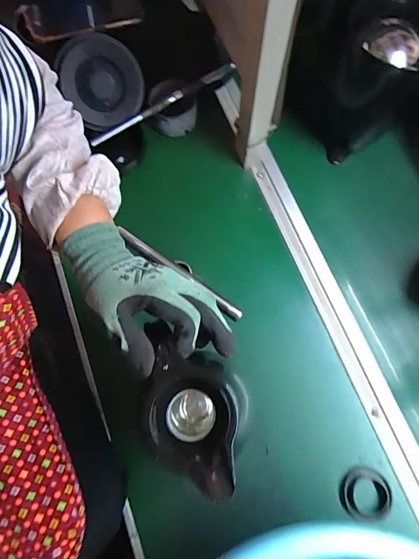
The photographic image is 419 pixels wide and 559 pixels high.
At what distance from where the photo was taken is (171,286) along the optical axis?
328 mm

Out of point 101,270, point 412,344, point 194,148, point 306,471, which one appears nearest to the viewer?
point 101,270

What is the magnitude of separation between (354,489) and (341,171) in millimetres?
449

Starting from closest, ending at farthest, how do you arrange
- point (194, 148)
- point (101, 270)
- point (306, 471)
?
1. point (101, 270)
2. point (306, 471)
3. point (194, 148)

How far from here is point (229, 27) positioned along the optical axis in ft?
1.81

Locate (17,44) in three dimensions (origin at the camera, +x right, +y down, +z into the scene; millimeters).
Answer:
(-166, -202, 315)

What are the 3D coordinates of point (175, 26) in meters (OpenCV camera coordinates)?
(-0.053, -0.395, 0.572)

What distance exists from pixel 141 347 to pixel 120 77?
40.7 centimetres

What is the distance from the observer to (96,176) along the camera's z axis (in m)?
0.36

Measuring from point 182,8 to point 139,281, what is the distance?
1.638 ft

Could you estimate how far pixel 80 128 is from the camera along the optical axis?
0.38m

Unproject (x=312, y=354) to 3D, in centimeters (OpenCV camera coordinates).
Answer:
(14.2, 10.2, 50.2)

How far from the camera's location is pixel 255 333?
515 mm

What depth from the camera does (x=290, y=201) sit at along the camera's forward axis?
57.0 centimetres

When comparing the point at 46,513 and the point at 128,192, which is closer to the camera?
the point at 46,513

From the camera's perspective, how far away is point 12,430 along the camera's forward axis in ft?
1.25

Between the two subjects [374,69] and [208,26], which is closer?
[374,69]

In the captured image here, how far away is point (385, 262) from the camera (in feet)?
1.84

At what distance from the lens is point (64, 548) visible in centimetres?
35.9

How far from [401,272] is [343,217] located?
0.399ft

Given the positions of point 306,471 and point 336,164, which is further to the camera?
point 336,164

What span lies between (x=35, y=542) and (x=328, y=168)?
0.61 m

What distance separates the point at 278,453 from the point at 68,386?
1.214 feet
